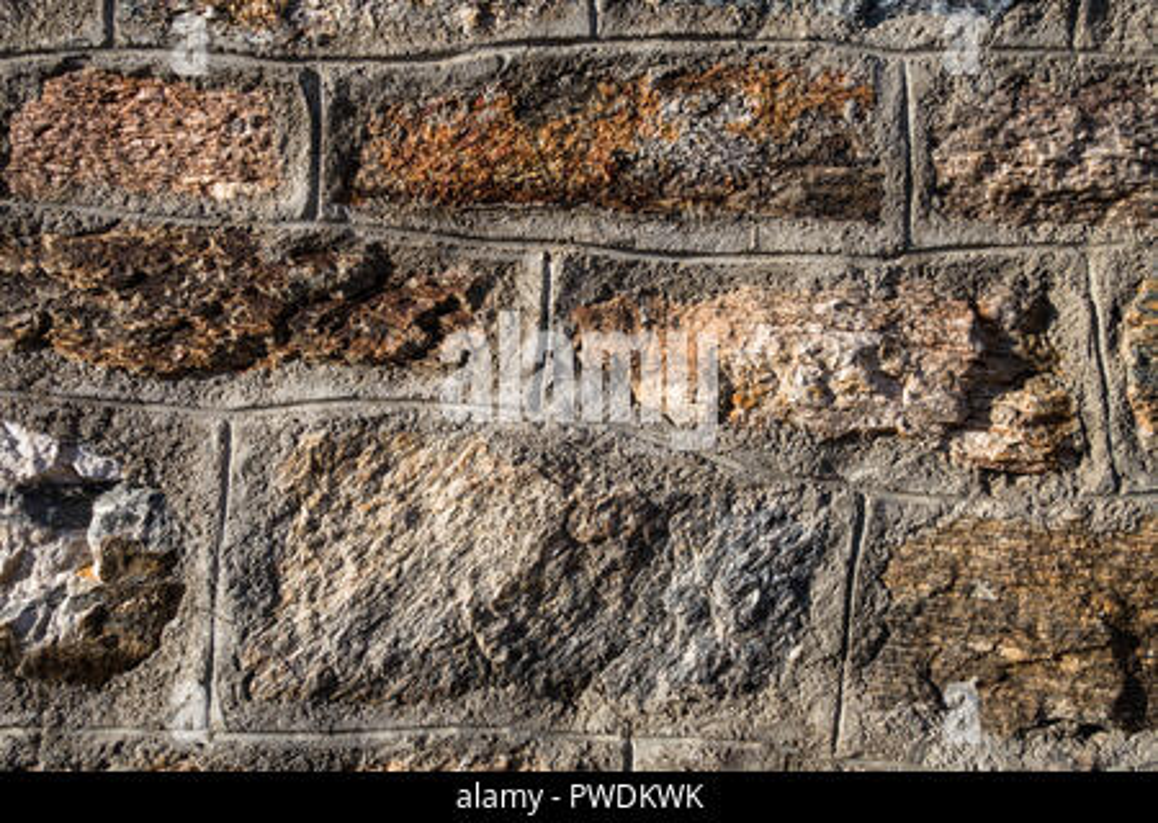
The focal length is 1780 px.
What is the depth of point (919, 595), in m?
1.36
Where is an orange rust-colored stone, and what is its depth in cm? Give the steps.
Location: (634, 147)
Endpoints: (361, 153), (865, 142)
Apparent size = sqrt((865 - 361)^2 + (153 - 142)^2) = 504 px
True size: about 38.5 cm
Depth = focal length * true size / apparent size = 1780 * 38.5 / 504 = 136.0 cm
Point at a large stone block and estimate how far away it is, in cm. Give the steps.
Location: (521, 585)
Endpoints: (227, 559), (840, 610)
Apparent size = sqrt((840 - 227)^2 + (610 - 559)^2) = 615 px
True size: about 47.0 cm
Depth = focal length * true size / apparent size = 1780 * 47.0 / 615 = 136.0 cm
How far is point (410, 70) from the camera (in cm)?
135.9
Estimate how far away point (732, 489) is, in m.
1.36
